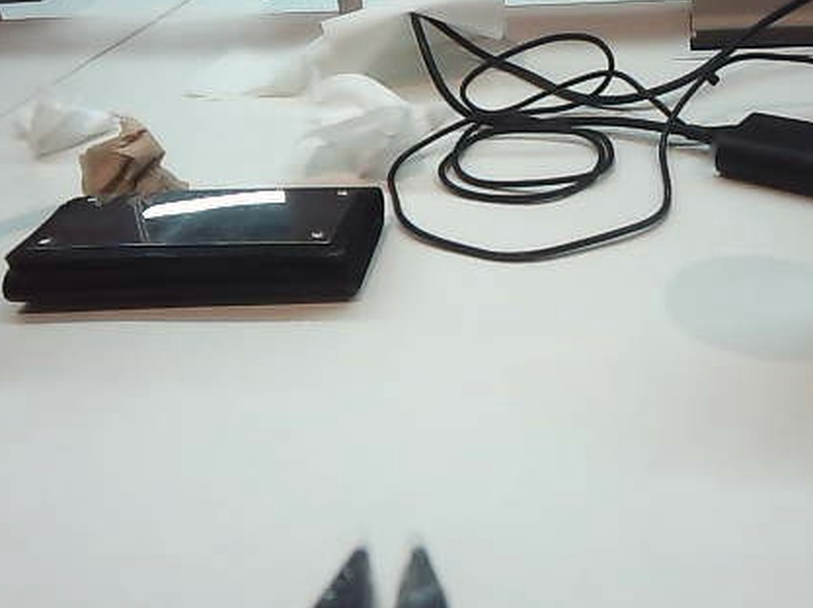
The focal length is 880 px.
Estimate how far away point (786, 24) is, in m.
0.706
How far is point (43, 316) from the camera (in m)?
0.435
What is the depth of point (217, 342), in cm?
40.4
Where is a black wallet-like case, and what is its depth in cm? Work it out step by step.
Location: (197, 242)
Opposite edges: (7, 255), (379, 242)
Span in the image = √((379 − 7)² + (255 − 242)²) = 372 px
Physical span ≈ 18.2 cm
Depth = focal length × physical span ÷ span in the image = 880 × 18.2 ÷ 372 = 43.1 cm
